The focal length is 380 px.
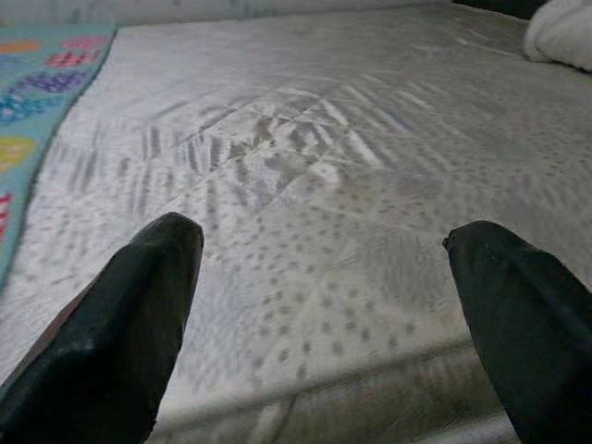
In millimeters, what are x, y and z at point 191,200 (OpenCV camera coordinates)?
(-116, -18, 408)

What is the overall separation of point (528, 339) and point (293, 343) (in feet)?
0.68

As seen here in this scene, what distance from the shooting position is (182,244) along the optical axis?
85 millimetres

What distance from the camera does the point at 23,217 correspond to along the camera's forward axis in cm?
38.6

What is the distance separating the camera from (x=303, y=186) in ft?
1.38

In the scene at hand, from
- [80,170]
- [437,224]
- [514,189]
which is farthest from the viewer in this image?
[80,170]

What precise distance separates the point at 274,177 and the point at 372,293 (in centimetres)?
20.1

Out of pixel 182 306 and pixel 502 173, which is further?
pixel 502 173

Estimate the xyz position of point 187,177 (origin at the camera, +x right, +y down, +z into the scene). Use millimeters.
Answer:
(-131, -47, 448)

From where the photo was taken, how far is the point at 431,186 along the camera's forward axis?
1.363ft

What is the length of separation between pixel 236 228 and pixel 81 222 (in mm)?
162

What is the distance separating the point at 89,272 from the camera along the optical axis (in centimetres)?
32.4

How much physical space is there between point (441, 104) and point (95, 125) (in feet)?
1.82

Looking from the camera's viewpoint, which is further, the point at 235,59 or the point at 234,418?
the point at 235,59

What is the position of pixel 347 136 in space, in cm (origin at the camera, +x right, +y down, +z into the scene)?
(7.0, -11.2, 52.2)

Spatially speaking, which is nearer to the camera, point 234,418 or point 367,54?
point 234,418

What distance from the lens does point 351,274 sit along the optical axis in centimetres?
31.1

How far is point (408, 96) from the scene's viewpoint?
64.7 centimetres

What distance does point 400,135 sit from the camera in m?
0.52

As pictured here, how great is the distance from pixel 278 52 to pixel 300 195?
0.63 metres

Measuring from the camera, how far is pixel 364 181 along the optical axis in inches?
16.75

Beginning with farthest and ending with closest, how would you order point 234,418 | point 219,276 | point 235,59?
point 235,59 > point 219,276 > point 234,418

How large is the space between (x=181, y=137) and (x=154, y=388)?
0.51 metres
